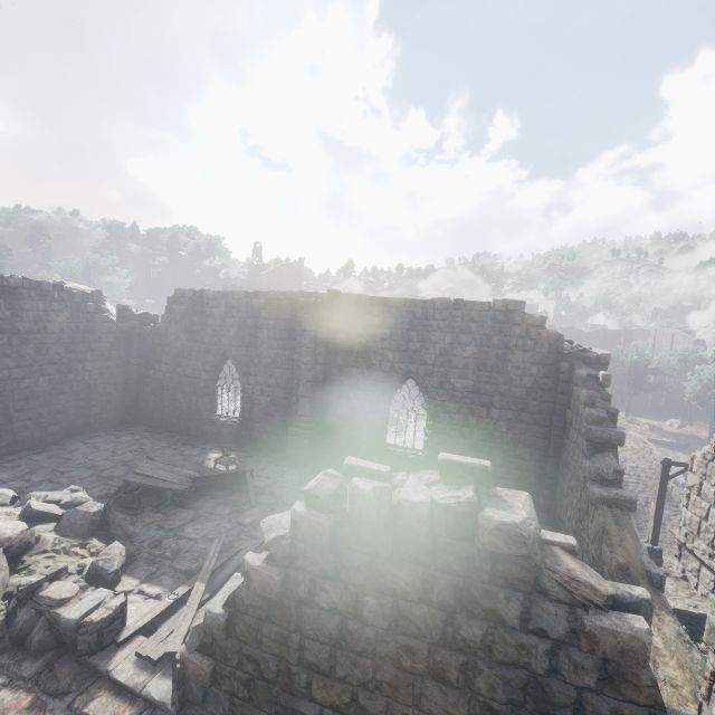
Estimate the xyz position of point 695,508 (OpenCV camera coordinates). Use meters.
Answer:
(10.96, 4.91, 11.59)

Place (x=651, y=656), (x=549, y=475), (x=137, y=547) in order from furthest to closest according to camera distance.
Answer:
1. (x=549, y=475)
2. (x=137, y=547)
3. (x=651, y=656)

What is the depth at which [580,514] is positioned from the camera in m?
8.99

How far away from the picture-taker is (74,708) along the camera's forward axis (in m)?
5.11

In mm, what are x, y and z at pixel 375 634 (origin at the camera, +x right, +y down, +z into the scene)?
(210, 3145, 4066)

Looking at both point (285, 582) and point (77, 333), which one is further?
point (77, 333)

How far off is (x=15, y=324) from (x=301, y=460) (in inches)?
458

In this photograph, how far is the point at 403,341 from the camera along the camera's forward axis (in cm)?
1347

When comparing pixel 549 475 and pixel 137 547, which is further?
pixel 549 475

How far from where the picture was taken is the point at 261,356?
15422 millimetres

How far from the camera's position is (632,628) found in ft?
10.7

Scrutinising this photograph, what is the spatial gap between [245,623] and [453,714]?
2626 millimetres

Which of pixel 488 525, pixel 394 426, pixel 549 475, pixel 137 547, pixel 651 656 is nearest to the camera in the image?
pixel 488 525

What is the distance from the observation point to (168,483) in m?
11.2

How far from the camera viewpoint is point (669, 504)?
2020 cm

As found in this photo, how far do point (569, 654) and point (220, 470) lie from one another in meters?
11.3

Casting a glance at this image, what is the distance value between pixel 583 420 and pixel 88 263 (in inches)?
2896

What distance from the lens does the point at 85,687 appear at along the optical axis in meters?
5.40

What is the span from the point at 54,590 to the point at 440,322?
11987mm

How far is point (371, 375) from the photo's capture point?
14.0 meters

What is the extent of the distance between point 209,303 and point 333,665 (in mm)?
14681

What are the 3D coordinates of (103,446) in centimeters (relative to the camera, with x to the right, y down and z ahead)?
(-1053, 368, 1481)
